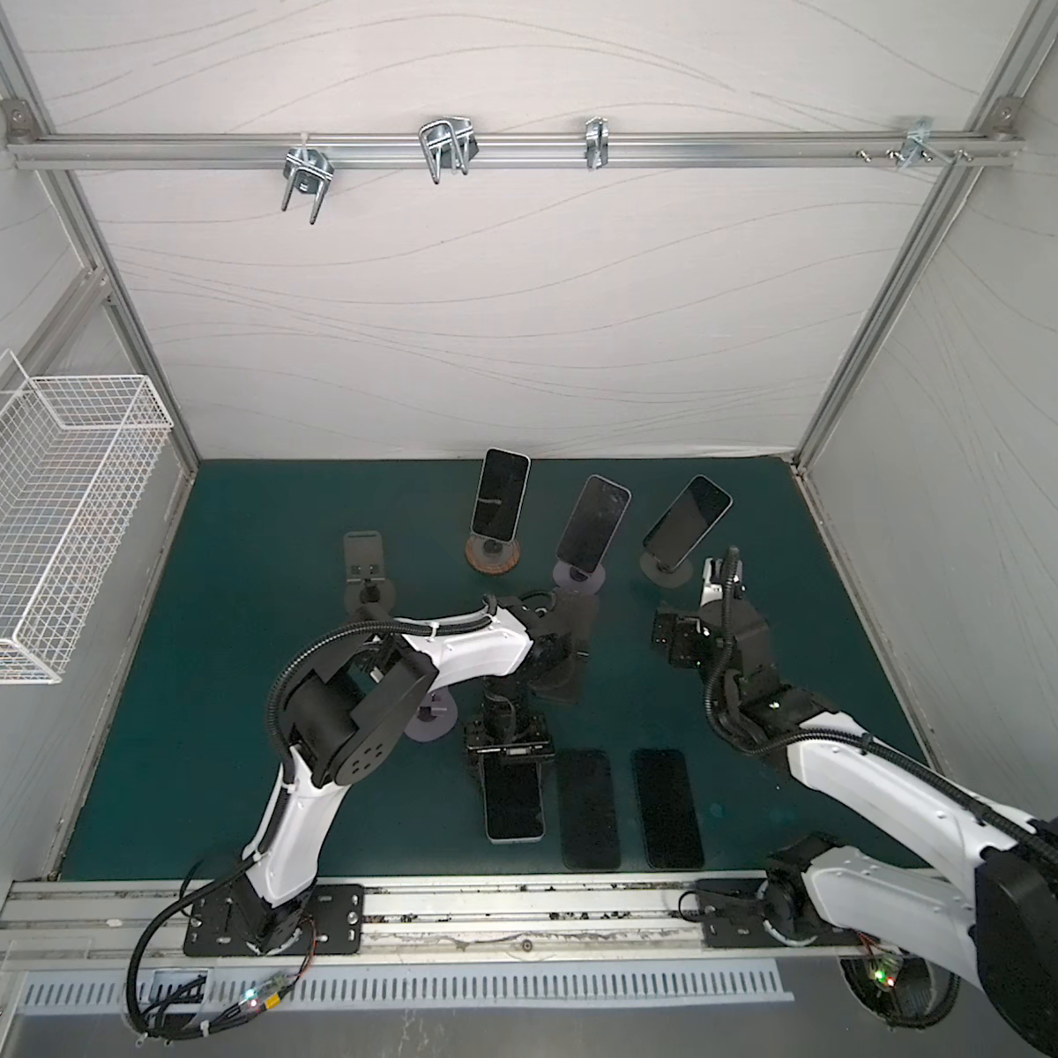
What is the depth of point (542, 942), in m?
0.74
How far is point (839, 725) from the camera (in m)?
0.59
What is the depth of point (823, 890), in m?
0.63
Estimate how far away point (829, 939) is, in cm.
73.7
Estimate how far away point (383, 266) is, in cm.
96.8
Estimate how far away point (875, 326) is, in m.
1.04
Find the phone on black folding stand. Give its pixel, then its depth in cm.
(672, 823), 82.2 cm
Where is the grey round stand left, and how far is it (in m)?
(368, 596), 1.058 m
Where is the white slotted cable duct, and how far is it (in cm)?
(731, 985), 71.4 cm
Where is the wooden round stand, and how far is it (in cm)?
(493, 557), 110.0 cm
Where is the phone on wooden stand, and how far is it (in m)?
(509, 470), 1.008 m
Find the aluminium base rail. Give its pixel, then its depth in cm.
(48, 923), 76.3 cm
